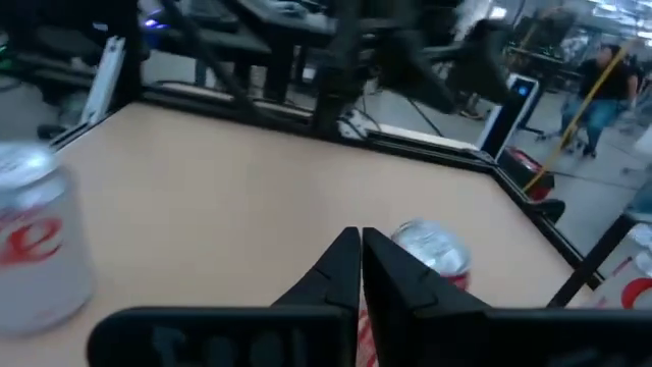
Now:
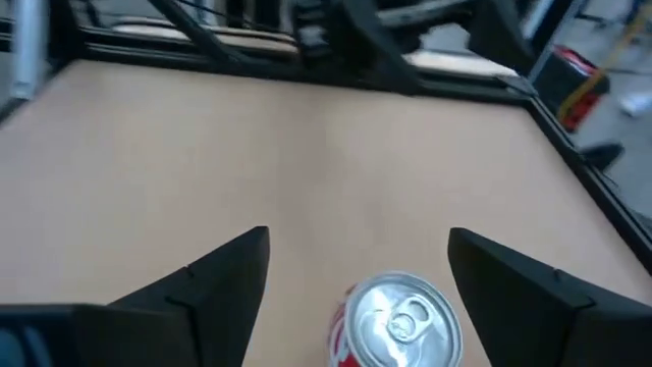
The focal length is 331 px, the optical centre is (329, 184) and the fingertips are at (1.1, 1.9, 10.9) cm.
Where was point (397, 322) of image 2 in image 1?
[428, 244]
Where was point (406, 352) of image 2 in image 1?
[441, 260]
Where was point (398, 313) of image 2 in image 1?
[426, 241]
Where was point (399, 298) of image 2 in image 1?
[426, 234]
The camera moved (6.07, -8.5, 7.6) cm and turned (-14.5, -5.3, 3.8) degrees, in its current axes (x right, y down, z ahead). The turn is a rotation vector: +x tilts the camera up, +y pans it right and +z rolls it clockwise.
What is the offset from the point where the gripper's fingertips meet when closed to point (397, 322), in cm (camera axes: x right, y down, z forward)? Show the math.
Same point in image 1: (428, 244)
Lens distortion: small
Without the rotation = (428, 244) rotated by (14.5, 5.3, -3.8) degrees = (462, 152)
Parallax in y = 152 − 322 = -170 px
Pixels from centre = 152 − 184 = -32 px
Depth = (focal length × move down − pixels from centre × move ahead) ÷ parallax = (331 × (-8.5) − (-32) × 7.6) ÷ (-170) = (-2813.5 − (-243.2)) ÷ (-170) = -2570.3 ÷ (-170) = 15.1 cm
Right of the camera = (x − centre x) × depth ÷ focal length = (397 − 329) × 15.1 ÷ 331 = 3.1 cm
Down from the camera = (y − centre y) × depth ÷ focal length = (322 − 184) × 15.1 ÷ 331 = 6.3 cm
Offset = (right, down, depth) − fingertips = (3.1, 6.3, 15.1) − (1.1, 1.9, 10.9) = (2.0, 4.4, 4.2) cm
Is that point where the fingertips would close? no
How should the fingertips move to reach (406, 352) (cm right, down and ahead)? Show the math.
Same point in image 1: (441, 260)
Lens distortion: small
Without the rotation = (441, 260) rotated by (14.5, 5.3, -3.8) degrees = (476, 167)
Parallax in y = 167 − 352 = -185 px
Pixels from centre = 167 − 184 = -17 px
Depth = (focal length × move down − pixels from centre × move ahead) ÷ parallax = (331 × (-8.5) − (-17) × 7.6) ÷ (-185) = (-2813.5 − (-129.2)) ÷ (-185) = -2684.3 ÷ (-185) = 14.5 cm
Right of the camera = (x − centre x) × depth ÷ focal length = (406 − 329) × 14.5 ÷ 331 = 3.4 cm
Down from the camera = (y − centre y) × depth ÷ focal length = (352 − 184) × 14.5 ÷ 331 = 7.4 cm
Offset = (right, down, depth) − fingertips = (3.4, 7.4, 14.5) − (1.1, 1.9, 10.9) = (2.3, 5.5, 3.6) cm
Is that point where the fingertips would close? no
